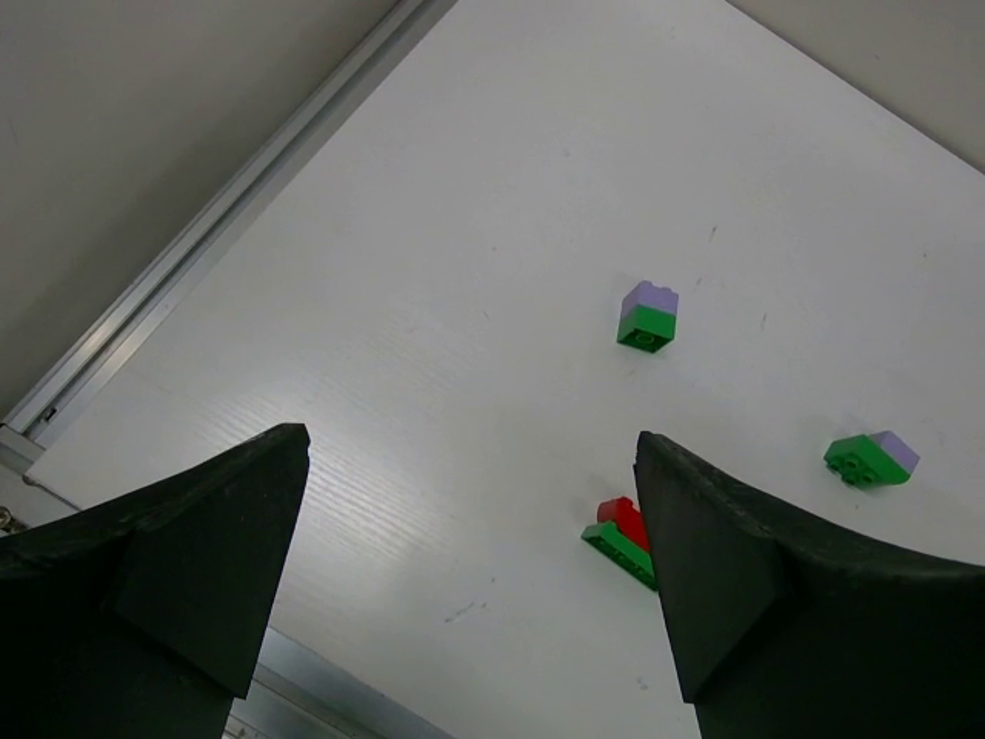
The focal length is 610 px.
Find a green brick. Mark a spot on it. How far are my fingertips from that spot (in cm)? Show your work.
Where the fingertips would meet: pixel (467, 442), depth ≈ 14.9 cm
Green brick: pixel (853, 458), depth ≈ 44.5 cm
Forward = object depth - fingertip depth = 44.5 - 14.9 = 29.6 cm
Right of the fingertips ≈ 27.4 cm
Down from the fingertips ≈ 4.5 cm
Total distance = √(forward² + right² + down²) = √(29.6² + 27.4² + 4.5²) = 40.6 cm
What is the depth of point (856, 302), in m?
0.526
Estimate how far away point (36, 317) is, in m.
0.378
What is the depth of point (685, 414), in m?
0.453
